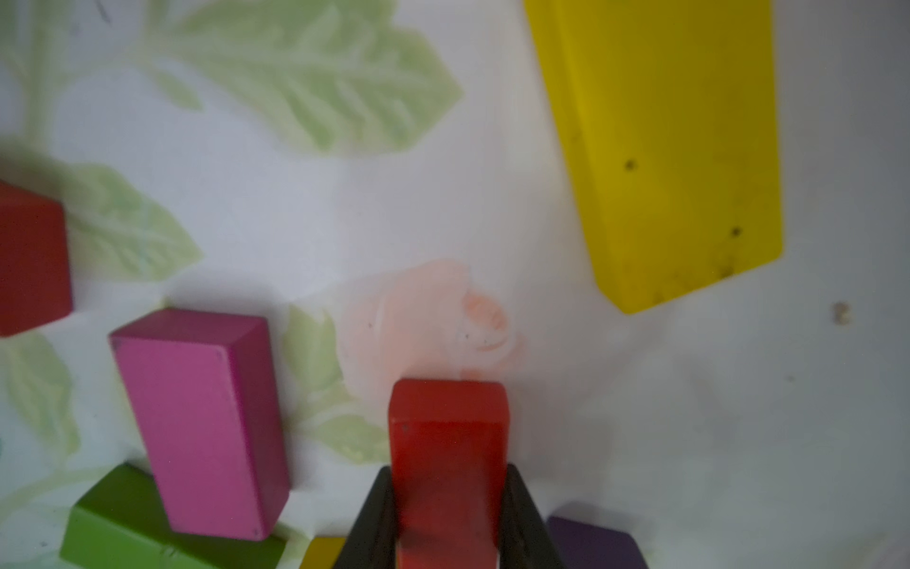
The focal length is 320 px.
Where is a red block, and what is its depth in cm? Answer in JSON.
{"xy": [447, 417], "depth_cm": 7.6}
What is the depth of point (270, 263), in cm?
8.0
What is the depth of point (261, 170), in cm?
7.2
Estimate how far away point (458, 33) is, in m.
0.06
